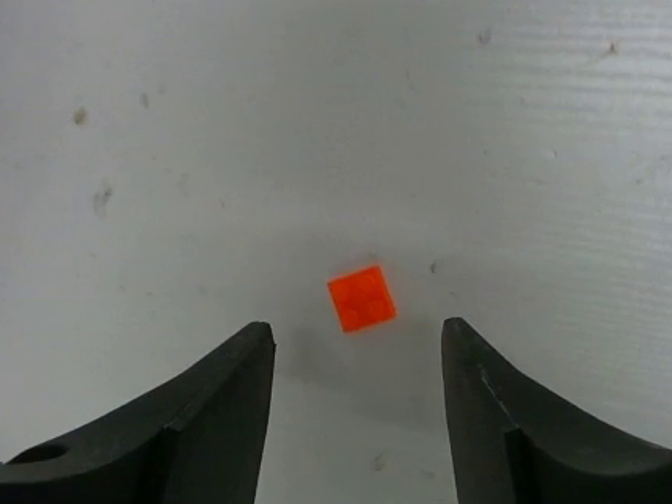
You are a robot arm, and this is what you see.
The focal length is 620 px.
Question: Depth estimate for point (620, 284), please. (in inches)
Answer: About 6.2 in

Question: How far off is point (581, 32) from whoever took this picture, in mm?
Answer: About 155 mm

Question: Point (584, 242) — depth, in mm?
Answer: About 159 mm

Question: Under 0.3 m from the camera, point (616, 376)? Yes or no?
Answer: Yes

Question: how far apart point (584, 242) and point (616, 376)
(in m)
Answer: About 0.036 m

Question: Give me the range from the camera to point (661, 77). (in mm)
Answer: About 150 mm

